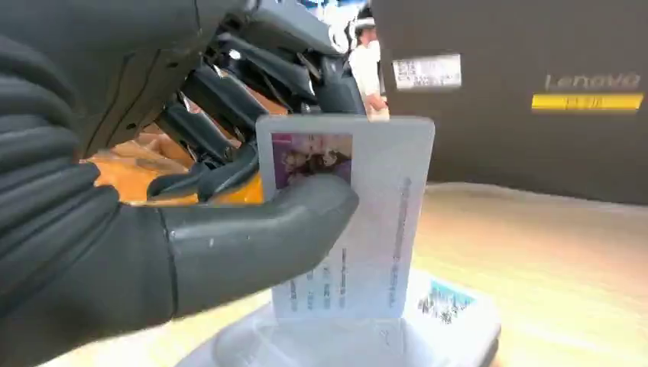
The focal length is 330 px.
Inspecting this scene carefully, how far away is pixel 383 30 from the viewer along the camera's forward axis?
29.2 centimetres
